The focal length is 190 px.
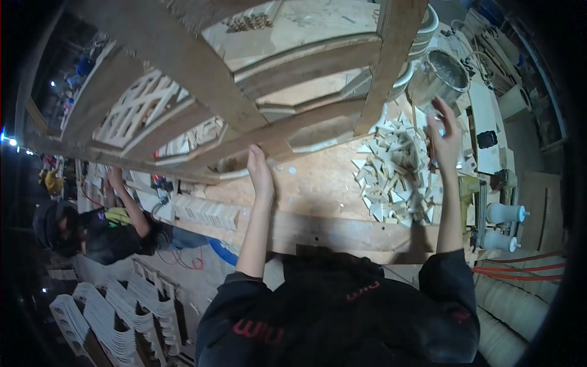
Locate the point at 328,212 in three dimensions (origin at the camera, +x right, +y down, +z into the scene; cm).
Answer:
(12.2, 8.0, 54.9)

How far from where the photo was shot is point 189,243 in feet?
3.11

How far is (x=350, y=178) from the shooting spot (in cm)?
53.7

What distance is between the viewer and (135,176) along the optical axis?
18.41 inches

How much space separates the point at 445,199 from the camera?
0.26 metres

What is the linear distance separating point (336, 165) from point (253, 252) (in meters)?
0.35

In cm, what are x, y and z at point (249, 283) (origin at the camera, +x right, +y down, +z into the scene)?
(-7.3, 18.7, 31.9)

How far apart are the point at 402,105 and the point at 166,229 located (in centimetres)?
111.4

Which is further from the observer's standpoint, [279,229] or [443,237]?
[279,229]

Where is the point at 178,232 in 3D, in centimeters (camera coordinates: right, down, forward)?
(-55.9, 24.4, 83.1)

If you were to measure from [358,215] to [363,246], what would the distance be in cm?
9.4

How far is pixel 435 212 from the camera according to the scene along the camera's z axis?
407 mm

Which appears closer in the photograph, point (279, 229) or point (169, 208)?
point (279, 229)

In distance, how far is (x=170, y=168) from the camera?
1.146 ft

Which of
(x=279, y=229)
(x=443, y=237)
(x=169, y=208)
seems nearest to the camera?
(x=443, y=237)

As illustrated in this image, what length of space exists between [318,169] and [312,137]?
111 millimetres

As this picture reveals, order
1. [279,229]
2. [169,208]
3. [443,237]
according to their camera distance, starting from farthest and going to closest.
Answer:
[169,208] → [279,229] → [443,237]

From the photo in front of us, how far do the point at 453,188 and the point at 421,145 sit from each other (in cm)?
26.5

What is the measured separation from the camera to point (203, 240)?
103.6cm

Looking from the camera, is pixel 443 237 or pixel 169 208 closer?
pixel 443 237

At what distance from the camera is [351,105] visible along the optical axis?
1.041 ft

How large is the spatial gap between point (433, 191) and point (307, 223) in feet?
1.23

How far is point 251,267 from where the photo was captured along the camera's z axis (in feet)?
1.11
